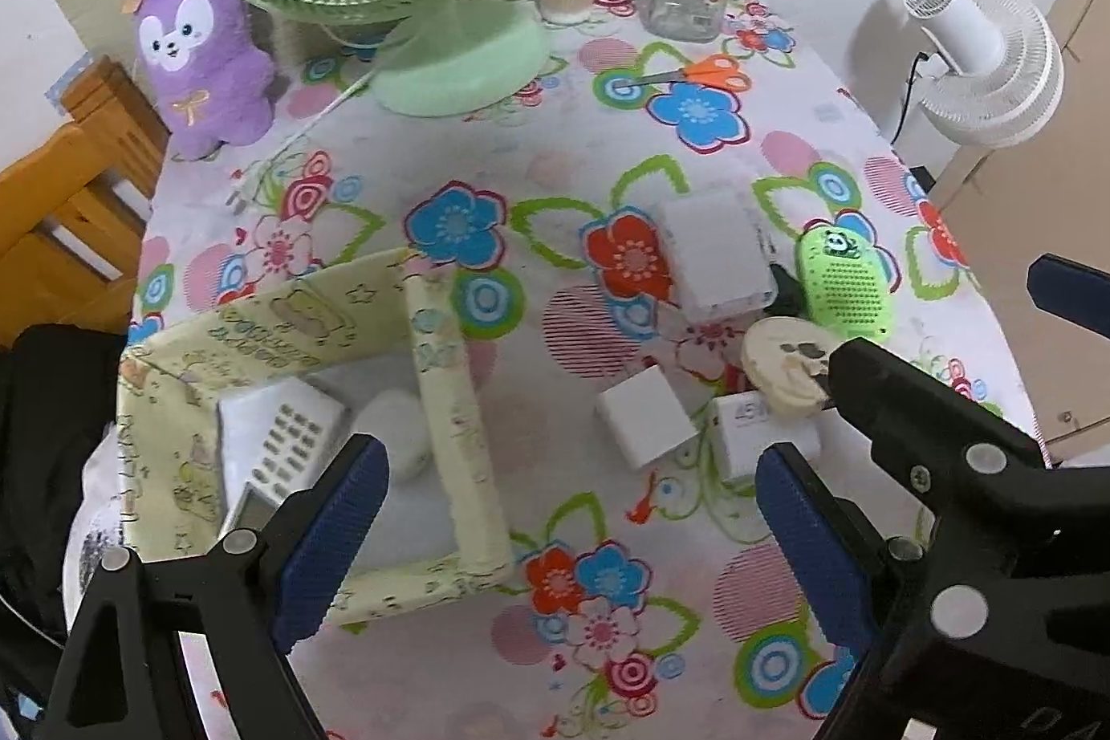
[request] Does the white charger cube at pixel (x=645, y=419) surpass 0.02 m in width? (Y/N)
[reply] Y.
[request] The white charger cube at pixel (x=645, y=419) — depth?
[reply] I'd say 10.1 in.
